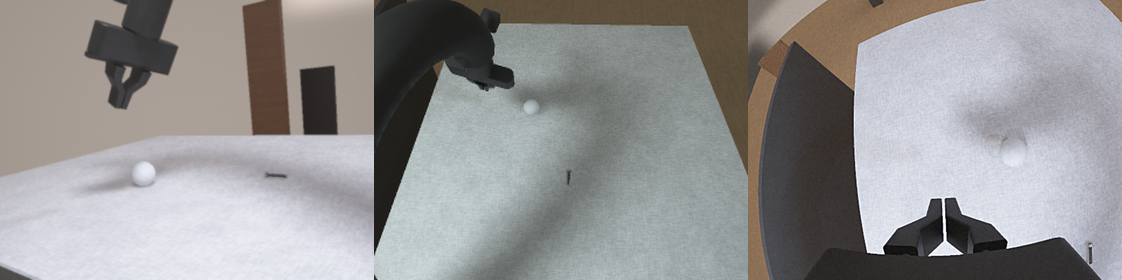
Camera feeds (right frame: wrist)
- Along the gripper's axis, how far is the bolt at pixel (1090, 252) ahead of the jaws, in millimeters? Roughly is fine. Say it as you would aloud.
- thirty-one millimetres
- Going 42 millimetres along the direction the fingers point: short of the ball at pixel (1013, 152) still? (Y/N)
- Y
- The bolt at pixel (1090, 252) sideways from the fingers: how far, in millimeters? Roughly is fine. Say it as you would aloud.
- two hundred twenty-six millimetres to the right
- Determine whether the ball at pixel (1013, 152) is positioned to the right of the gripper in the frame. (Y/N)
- Y
